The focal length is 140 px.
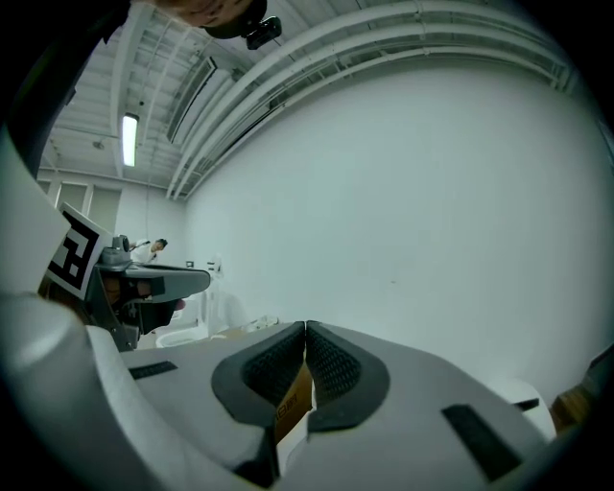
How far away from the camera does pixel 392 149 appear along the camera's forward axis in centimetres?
67.1

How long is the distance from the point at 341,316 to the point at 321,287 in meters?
0.204

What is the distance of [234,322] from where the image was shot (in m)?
1.293

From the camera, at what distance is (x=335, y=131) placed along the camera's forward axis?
874 millimetres

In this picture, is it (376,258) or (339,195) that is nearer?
(376,258)

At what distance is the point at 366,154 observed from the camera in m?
0.751

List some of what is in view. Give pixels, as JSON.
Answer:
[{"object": "cardboard box", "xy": [291, 401]}]

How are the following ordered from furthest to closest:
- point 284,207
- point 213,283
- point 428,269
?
point 213,283 → point 284,207 → point 428,269

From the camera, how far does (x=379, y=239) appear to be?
0.695m

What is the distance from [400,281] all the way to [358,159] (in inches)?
28.78

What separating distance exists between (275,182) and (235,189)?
2.220 feet

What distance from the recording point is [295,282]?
93.9cm

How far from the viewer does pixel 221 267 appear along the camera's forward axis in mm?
1507

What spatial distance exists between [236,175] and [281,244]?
1.167 metres

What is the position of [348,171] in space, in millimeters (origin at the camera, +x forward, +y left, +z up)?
(808, -250, 456)

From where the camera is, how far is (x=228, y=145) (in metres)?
1.609

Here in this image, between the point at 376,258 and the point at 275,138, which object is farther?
the point at 275,138

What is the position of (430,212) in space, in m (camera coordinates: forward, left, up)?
(0.568, -0.593, 0.162)
